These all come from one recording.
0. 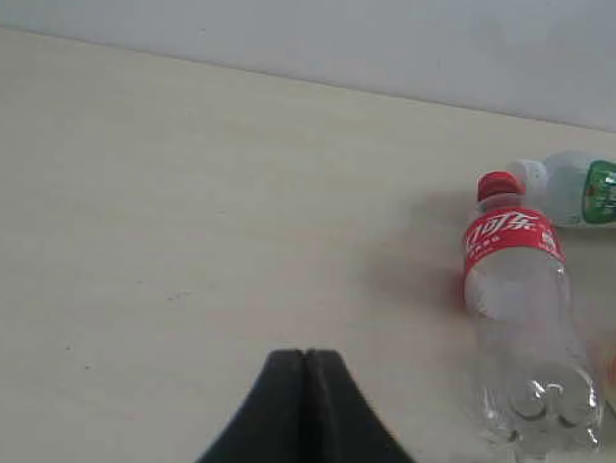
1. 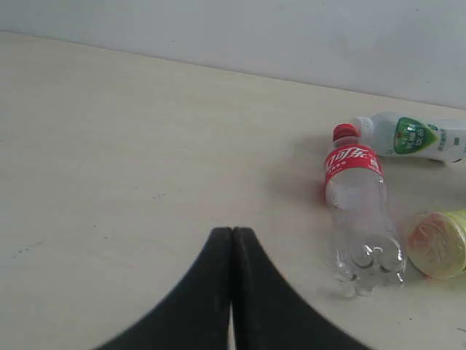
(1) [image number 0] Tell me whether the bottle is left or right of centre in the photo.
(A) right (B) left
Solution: A
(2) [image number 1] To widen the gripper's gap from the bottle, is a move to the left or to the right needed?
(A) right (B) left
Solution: B
